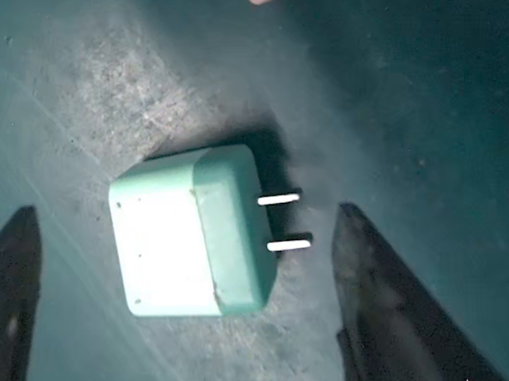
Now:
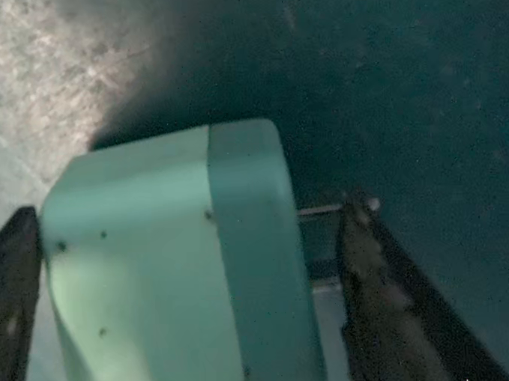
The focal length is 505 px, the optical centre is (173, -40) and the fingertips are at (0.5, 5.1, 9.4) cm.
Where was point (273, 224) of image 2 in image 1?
[230, 198]
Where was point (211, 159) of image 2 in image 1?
[198, 161]
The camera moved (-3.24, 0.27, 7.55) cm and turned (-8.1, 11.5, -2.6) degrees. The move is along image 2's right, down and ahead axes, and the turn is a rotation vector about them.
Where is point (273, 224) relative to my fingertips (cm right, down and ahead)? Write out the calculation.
Same point in image 1: (230, 198)
Lens distortion: small
Without the rotation = (230, 198) rotated by (8.1, -11.5, 2.6) degrees = (119, 115)
Parallax in x = 119 − 273 = -154 px
Pixels from centre = 119 − 173 = -54 px
Depth = (focal length × move right − pixels from centre × move ahead) ÷ parallax = (505 × (-3.24) − (-54) × 7.55) ÷ (-154) = (-1636.2 − (-407.7)) ÷ (-154) = -1228.5 ÷ (-154) = 8.0 cm
Right of the camera ≈ 1.6 cm
Down from the camera ≈ 3.9 cm
Offset = (right, down, depth) − fingertips = (1.6, 3.9, 8.0) − (0.5, 5.1, 9.4) = (1.1, -1.2, -1.4) cm
If I closed now, would that point be between the fingertips? maybe
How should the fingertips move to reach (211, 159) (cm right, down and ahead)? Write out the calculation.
Same point in image 1: (198, 161)
Lens distortion: small
Without the rotation = (198, 161) rotated by (8.1, -11.5, 2.6) degrees = (90, 82)
Parallax in x = 90 − 211 = -121 px
Pixels from centre = 90 − 173 = -83 px
Depth = (focal length × move right − pixels from centre × move ahead) ÷ parallax = (505 × (-3.24) − (-83) × 7.55) ÷ (-121) = (-1636.2 − (-626.65)) ÷ (-121) = -1009.55 ÷ (-121) = 8.3 cm
Right of the camera ≈ 0.6 cm
Down from the camera ≈ 3.1 cm
Offset = (right, down, depth) − fingertips = (0.6, 3.1, 8.3) − (0.5, 5.1, 9.4) = (0.1, -2.0, -1.1) cm
If I closed now, would that point be between the fingertips? no
